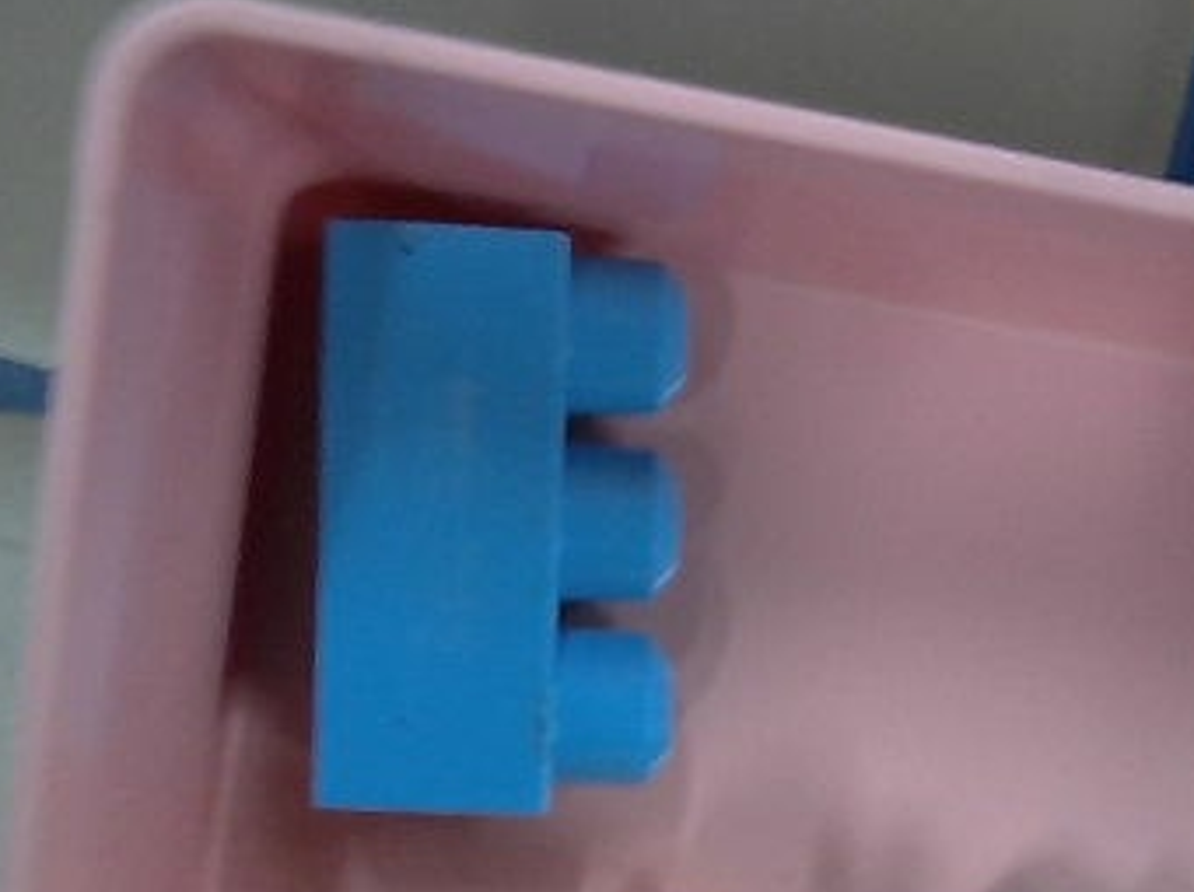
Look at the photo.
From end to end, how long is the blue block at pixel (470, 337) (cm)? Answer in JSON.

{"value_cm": 10.0}

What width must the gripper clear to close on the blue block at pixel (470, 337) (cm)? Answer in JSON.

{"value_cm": 6.7}

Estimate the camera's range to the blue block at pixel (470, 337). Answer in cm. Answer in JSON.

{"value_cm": 27.5}

